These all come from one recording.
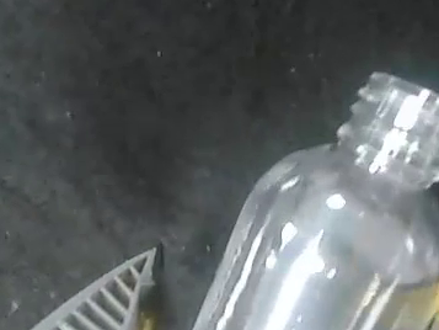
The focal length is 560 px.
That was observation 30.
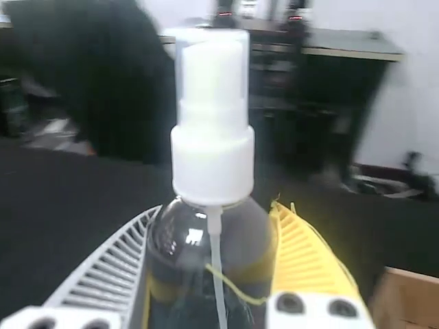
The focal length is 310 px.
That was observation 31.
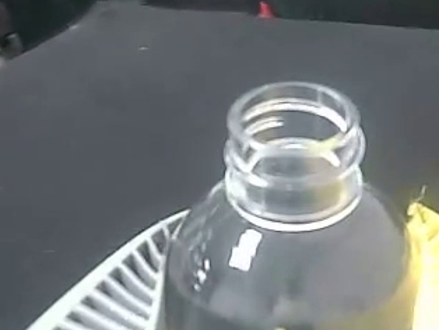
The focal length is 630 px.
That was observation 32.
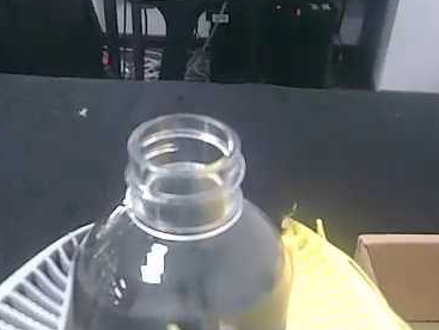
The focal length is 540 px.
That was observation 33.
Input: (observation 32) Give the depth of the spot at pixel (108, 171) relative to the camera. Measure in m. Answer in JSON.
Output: {"result_m": 0.34}
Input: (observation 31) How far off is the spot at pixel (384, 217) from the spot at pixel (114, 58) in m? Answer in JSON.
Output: {"result_m": 0.60}
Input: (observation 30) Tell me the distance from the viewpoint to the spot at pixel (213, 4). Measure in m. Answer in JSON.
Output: {"result_m": 0.13}
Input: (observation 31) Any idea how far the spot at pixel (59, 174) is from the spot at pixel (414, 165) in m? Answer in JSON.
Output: {"result_m": 1.78}
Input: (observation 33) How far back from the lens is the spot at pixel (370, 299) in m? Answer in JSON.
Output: {"result_m": 0.10}
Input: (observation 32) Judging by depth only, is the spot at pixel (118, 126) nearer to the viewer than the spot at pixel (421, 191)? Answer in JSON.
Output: {"result": false}
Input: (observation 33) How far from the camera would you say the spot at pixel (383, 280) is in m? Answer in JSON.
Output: {"result_m": 0.26}
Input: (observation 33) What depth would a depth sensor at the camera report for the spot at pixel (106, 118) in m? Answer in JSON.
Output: {"result_m": 0.41}
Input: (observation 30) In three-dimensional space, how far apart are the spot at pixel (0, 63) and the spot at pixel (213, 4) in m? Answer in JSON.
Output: {"result_m": 0.05}
